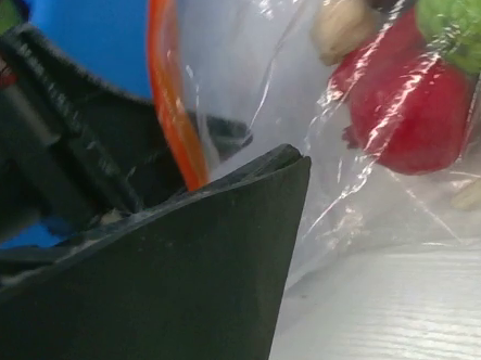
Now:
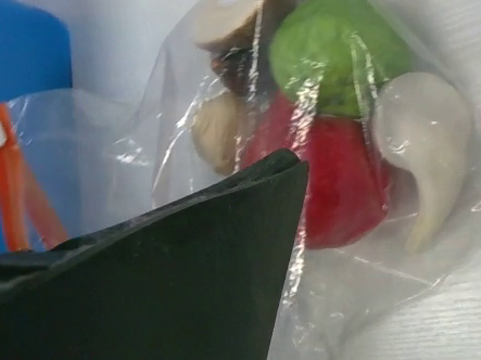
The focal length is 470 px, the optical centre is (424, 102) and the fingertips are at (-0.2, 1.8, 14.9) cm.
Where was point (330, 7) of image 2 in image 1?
out of view
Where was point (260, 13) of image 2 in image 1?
out of view
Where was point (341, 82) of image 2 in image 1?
[475, 38]
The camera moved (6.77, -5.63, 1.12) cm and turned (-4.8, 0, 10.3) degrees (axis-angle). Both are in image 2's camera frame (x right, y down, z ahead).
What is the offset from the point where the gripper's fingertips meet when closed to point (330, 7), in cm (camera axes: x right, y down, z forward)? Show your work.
In image 1: out of view, so can't triangulate
Depth by eye: about 25.4 cm
Right of the camera = (x - centre x) * depth / focal length = (330 - 424) * 25.4 / 470 = -5.1 cm
Down from the camera = (y - centre y) * depth / focal length = (7 - 102) * 25.4 / 470 = -5.1 cm
From the fingertips = (right, down, depth) - fingertips = (-5.1, -5.1, 25.4) - (-0.2, 1.8, 14.9) = (-4.9, -6.9, 10.5) cm
Between the fingers? no
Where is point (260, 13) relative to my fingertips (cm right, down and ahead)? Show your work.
In image 1: out of view, so can't triangulate
Depth by eye: about 25.0 cm
Right of the camera = (x - centre x) * depth / focal length = (260 - 424) * 25.0 / 470 = -8.7 cm
Down from the camera = (y - centre y) * depth / focal length = (13 - 102) * 25.0 / 470 = -4.7 cm
From the fingertips = (right, down, depth) - fingertips = (-8.7, -4.7, 25.0) - (-0.2, 1.8, 14.9) = (-8.5, -6.5, 10.1) cm
Between the fingers? no
